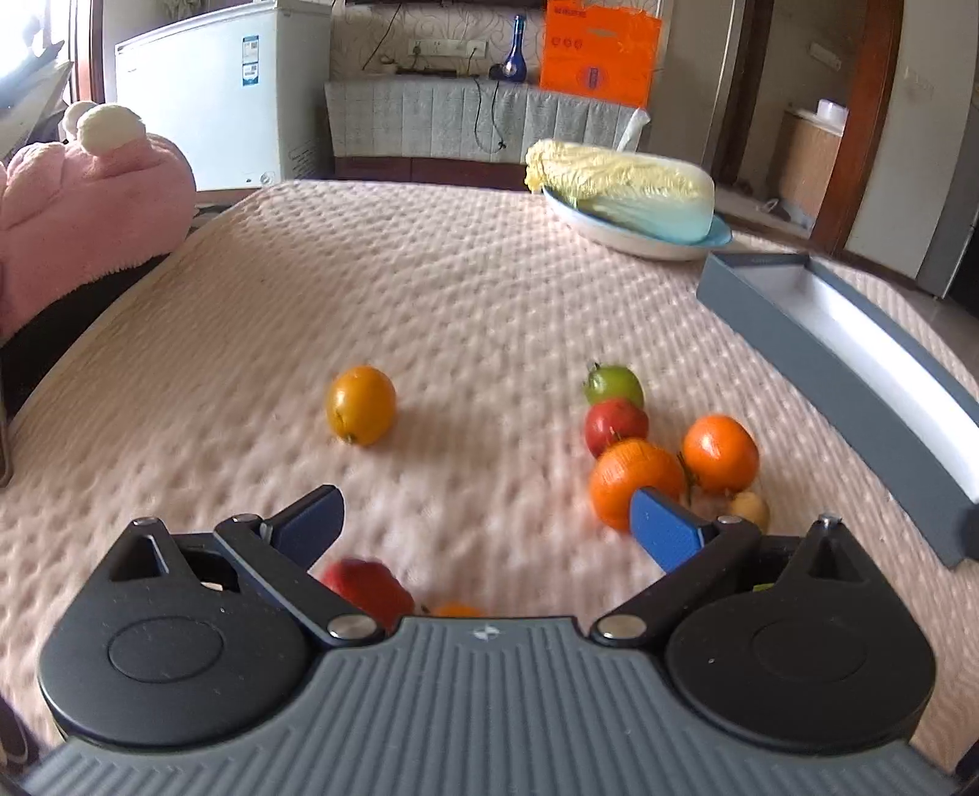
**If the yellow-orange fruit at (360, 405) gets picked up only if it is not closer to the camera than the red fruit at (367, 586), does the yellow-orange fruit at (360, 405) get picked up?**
yes

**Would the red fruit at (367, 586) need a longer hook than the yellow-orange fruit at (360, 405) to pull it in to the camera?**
no

